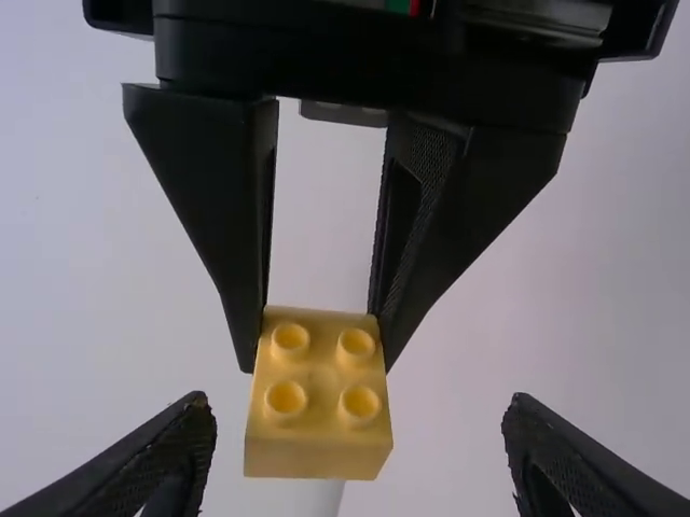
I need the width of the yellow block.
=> 30 millimeters
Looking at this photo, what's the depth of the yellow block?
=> 92 millimeters
